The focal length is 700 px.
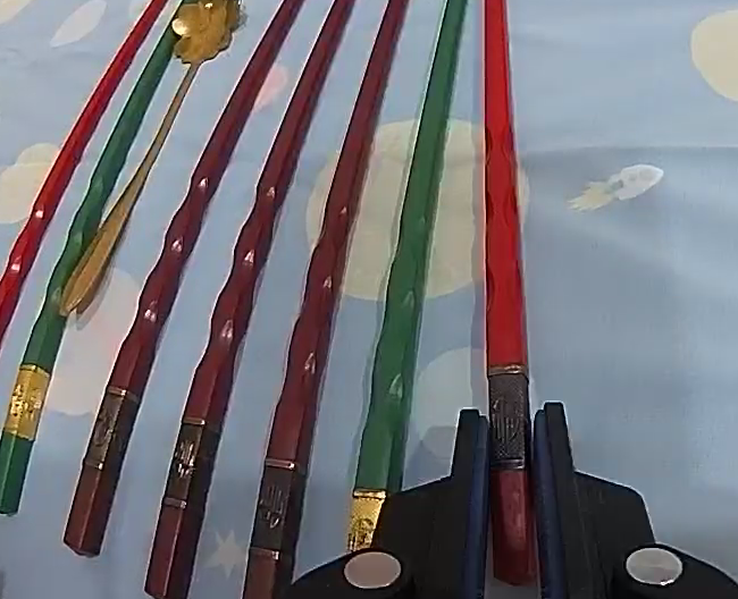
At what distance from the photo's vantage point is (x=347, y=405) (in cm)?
14.3

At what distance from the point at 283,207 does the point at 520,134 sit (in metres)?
0.06

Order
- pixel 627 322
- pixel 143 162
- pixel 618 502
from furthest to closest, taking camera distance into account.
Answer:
pixel 143 162, pixel 627 322, pixel 618 502

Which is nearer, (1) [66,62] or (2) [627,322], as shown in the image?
(2) [627,322]

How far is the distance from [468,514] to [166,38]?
0.20 metres

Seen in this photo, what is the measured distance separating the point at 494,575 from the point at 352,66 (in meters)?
0.14

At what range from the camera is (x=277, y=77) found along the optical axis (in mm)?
200

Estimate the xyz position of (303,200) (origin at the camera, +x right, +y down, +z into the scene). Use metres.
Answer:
(-0.017, -0.024, 0.174)

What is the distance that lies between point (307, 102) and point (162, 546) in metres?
0.12

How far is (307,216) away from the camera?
0.17 metres

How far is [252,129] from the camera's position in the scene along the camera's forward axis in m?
0.19

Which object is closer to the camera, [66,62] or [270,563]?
[270,563]

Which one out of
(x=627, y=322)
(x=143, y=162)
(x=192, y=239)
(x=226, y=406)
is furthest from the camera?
(x=143, y=162)

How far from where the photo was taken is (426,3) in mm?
193

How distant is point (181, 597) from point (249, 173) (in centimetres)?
10.8

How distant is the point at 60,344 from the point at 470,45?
0.14 meters

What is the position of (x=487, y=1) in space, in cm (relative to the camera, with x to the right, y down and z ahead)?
(3.1, -8.3, 18.3)

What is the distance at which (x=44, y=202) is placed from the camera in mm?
212

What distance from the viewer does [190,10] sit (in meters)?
0.22

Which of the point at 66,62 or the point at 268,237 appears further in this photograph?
the point at 66,62

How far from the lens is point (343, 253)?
160mm

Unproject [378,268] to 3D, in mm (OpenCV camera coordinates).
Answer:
(2, -7, 156)

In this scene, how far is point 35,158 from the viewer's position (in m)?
0.23
